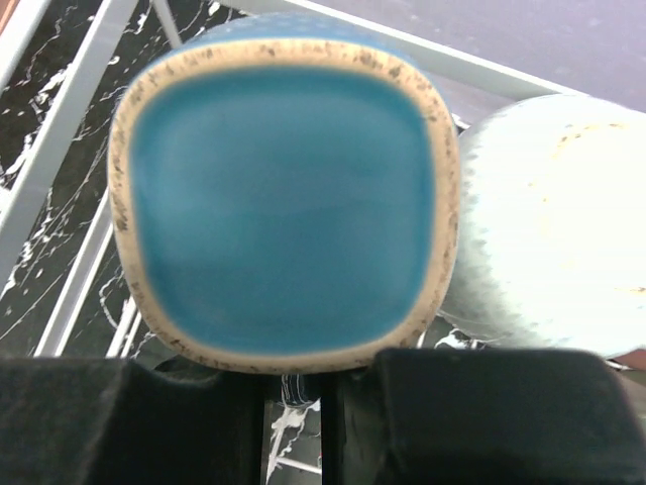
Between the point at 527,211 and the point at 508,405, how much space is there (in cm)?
9.8

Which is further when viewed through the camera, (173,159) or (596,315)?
(596,315)

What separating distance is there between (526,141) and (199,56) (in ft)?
0.331

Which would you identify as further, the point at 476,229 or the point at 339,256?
the point at 476,229

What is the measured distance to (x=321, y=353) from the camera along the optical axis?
75 millimetres

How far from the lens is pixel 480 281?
125 mm

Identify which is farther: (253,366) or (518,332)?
(518,332)

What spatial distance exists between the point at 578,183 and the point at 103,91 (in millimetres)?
256

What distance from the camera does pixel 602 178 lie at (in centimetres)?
11.5

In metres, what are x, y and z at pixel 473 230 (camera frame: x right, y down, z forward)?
(0.047, -0.005, 0.123)

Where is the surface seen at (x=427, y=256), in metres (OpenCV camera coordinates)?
(0.019, 0.002, 0.074)

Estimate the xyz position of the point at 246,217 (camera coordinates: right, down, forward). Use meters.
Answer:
(-0.014, -0.005, 0.071)

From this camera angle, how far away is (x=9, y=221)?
0.405ft

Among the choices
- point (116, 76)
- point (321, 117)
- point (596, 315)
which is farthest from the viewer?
point (116, 76)

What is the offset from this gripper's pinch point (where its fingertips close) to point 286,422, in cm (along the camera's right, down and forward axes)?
(-1.3, 8.3, 7.4)

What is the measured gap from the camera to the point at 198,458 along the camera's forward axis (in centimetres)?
5.2

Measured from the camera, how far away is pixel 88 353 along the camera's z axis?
218 mm

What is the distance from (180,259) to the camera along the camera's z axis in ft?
0.238

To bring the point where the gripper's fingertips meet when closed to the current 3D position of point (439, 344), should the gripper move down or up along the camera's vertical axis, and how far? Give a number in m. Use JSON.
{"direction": "down", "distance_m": 0.042}

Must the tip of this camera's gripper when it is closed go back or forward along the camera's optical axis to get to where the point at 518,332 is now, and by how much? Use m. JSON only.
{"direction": "back", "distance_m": 0.024}

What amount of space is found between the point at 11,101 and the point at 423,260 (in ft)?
0.901

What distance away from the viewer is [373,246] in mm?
73

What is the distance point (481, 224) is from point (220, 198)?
3.32 inches

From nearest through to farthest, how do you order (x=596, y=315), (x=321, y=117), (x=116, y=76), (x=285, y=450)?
(x=321, y=117) < (x=596, y=315) < (x=285, y=450) < (x=116, y=76)

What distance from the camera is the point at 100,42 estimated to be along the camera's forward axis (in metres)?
0.138

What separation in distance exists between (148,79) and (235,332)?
46 mm

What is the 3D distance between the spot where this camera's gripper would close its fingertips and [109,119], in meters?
0.178
